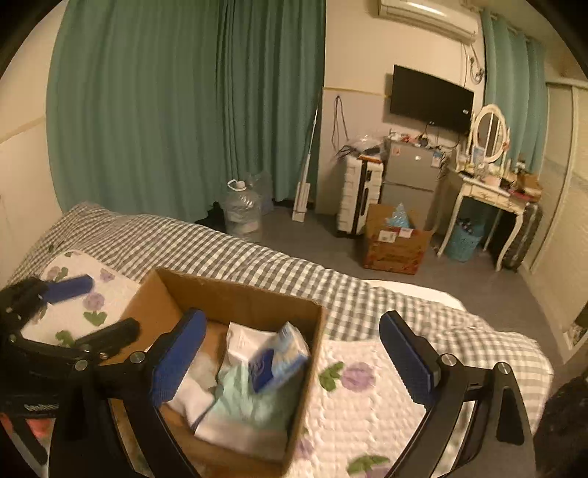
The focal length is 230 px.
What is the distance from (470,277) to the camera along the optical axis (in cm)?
138.4

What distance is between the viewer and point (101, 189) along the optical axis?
0.863 meters

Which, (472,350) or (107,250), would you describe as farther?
(107,250)

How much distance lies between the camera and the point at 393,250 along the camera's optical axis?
1347 millimetres

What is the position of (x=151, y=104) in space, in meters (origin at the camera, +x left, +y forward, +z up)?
(0.882, 1.003, 0.887)

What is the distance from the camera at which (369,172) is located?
56.12 inches

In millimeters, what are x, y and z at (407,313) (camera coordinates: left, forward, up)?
(-187, 328, -110)

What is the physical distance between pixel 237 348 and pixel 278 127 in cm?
194.2

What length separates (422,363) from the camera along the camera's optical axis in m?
0.067

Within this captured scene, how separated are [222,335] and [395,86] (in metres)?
1.920

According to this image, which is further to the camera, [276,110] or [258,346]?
[276,110]

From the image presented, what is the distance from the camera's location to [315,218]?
6.643ft

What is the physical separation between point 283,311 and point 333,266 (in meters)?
1.288

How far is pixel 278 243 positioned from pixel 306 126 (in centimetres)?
105.4

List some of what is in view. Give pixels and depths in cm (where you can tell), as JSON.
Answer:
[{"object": "grey checked bedspread", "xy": [220, 246], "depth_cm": 45.6}, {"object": "white tissue pack", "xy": [246, 342], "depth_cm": 25.4}, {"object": "blue patterned tissue pack", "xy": [283, 353], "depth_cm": 20.7}, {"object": "water jug", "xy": [242, 209]}, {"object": "floor carton", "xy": [393, 242], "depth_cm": 131.7}, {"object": "pale green cloth", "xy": [253, 400], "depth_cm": 19.8}]

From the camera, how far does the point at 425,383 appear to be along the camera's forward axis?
61mm

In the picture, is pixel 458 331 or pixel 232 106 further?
pixel 232 106

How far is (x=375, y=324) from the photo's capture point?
0.320 metres
